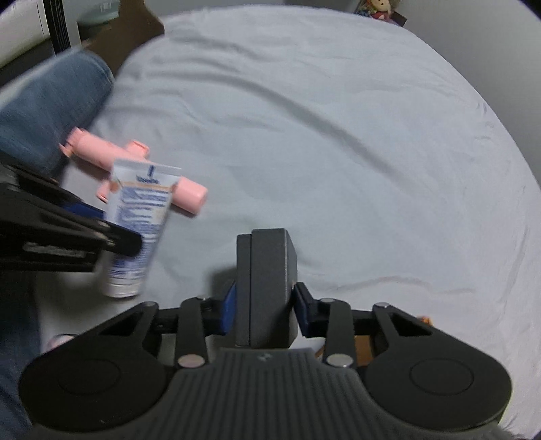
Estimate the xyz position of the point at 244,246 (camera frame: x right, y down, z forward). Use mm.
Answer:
(-14, 10, 136)

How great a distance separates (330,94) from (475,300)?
1.240ft

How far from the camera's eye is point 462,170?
0.359m

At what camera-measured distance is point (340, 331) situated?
73mm

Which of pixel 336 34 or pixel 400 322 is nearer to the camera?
pixel 400 322

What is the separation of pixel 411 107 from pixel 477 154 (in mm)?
211

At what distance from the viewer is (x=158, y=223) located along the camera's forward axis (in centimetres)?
18.3

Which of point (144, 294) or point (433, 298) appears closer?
point (144, 294)

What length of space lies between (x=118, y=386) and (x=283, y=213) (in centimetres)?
21.4

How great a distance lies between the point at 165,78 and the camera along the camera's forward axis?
0.959 ft

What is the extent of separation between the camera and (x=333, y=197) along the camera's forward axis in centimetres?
26.3

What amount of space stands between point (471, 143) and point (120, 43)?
74.4cm

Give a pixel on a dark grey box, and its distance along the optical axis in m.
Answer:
(267, 278), 0.128 m

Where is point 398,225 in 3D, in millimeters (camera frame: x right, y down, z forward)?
(151, -3, 269)

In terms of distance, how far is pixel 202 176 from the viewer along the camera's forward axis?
24.2cm

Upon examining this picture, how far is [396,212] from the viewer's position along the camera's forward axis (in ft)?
0.907

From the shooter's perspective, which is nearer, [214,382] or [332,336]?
[214,382]

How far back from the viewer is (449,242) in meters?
0.282
